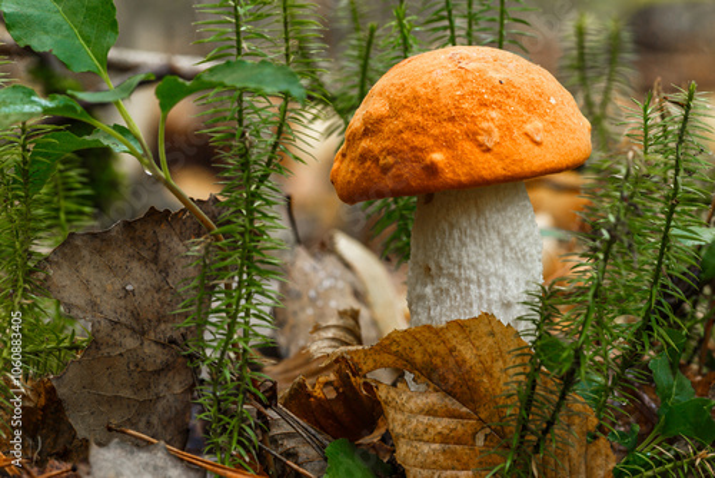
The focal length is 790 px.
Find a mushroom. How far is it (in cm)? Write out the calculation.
Location: (465, 172)
Opposite edges: (459, 46), (468, 315)
Size in pixels = √((468 − 459)² + (315 − 46)²) = 269 px
Physical size ≈ 5.9 cm
Distance from the camera = focal length × physical size / size in pixels = 790 × 5.9 / 269 = 17.3 cm
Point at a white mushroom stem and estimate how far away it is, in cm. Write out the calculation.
Location: (474, 255)
Opposite edges: (416, 325), (525, 188)
Size in pixels = √((525 − 416)² + (325 − 188)²) = 175 px
Physical size ≈ 4.2 cm
Distance from the camera = focal length × physical size / size in pixels = 790 × 4.2 / 175 = 19.0 cm
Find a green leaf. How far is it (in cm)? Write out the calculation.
Location: (232, 79)
Opposite edges: (156, 89), (298, 76)
Size in pixels = √((298 − 156)² + (89 − 76)²) = 143 px
Physical size ≈ 2.5 cm
Distance from the camera = focal length × physical size / size in pixels = 790 × 2.5 / 143 = 13.8 cm
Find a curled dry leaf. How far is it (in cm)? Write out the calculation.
Location: (129, 324)
Opposite edges: (126, 427), (132, 221)
Size in pixels = √((132 − 126)² + (427 − 221)²) = 206 px
Physical size ≈ 4.5 cm
Distance from the camera = focal length × physical size / size in pixels = 790 × 4.5 / 206 = 17.3 cm
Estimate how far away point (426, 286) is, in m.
0.192
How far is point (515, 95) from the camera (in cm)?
16.8
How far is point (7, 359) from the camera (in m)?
0.169
